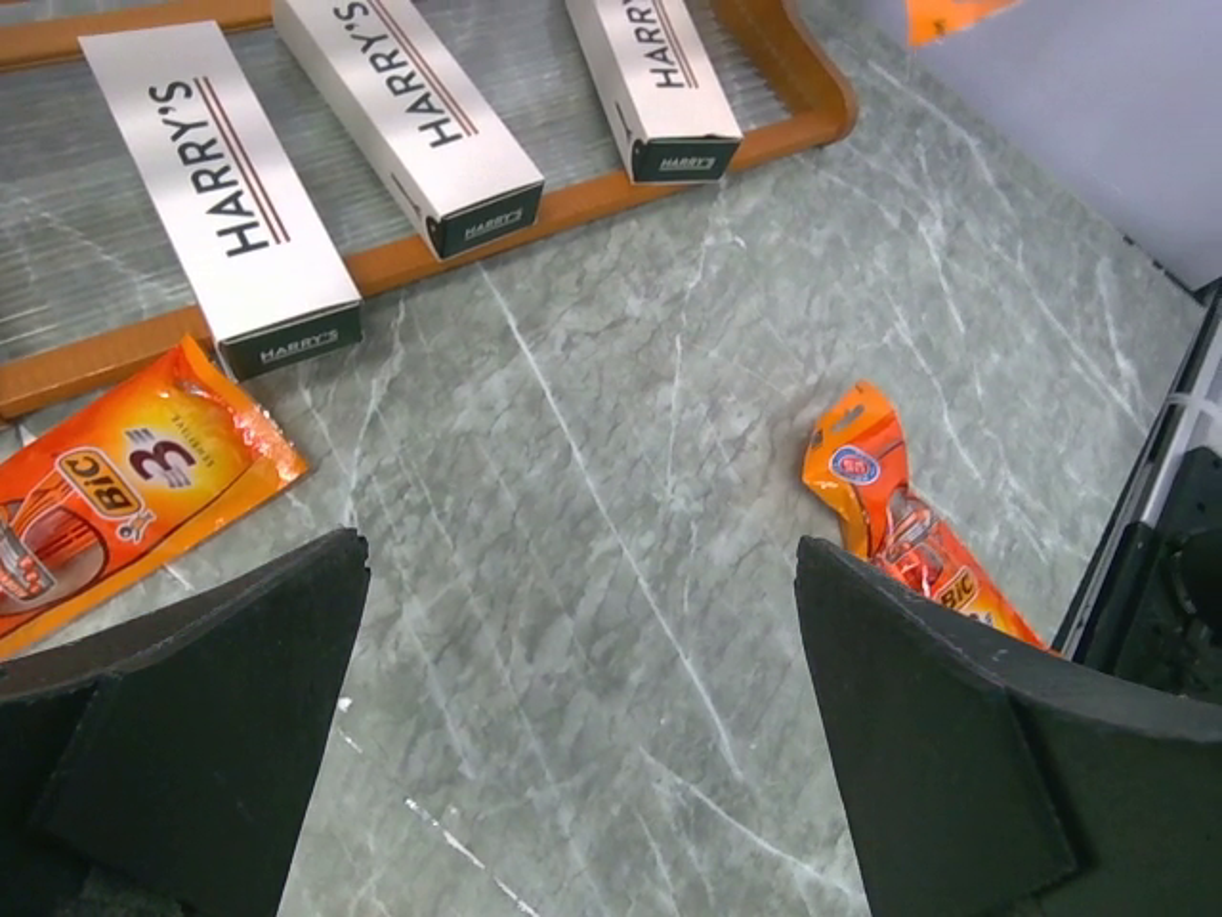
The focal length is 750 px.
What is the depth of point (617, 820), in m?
0.314
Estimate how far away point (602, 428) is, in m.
0.378
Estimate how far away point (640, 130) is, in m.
0.381
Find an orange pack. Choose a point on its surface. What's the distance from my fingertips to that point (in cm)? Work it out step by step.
Where the fingertips would meet: pixel (578, 552), depth ~ 14.9 cm
Orange pack: pixel (172, 457), depth ~ 29.3 cm
Ahead = object depth - fingertip depth = 29.3 - 14.9 = 14.4 cm
Right of the fingertips ~ -16.6 cm
Down from the fingertips ~ -2.0 cm
Distance = sqrt(ahead**2 + right**2 + down**2) = sqrt(14.4**2 + (-16.6)**2 + (-2.0)**2) = 22.1 cm
